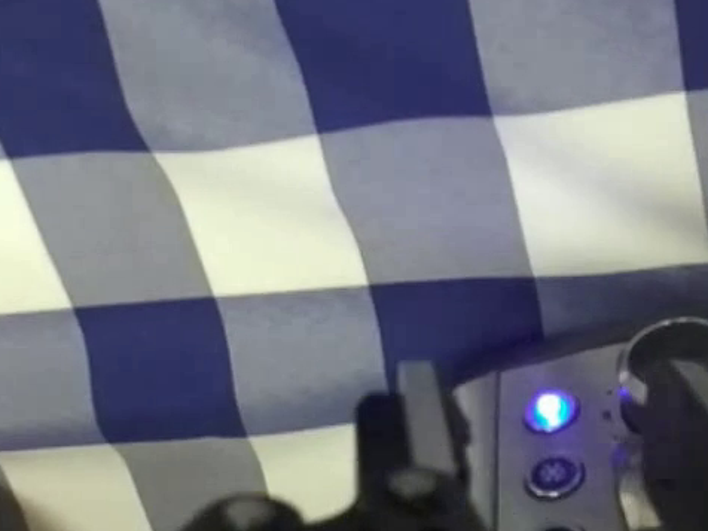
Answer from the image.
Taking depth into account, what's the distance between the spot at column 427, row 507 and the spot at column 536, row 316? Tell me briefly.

About 15.3 centimetres.

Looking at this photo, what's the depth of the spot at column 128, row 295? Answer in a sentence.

I'd estimate 28.9 centimetres.

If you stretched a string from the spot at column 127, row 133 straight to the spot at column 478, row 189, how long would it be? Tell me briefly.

8.6 centimetres or so.

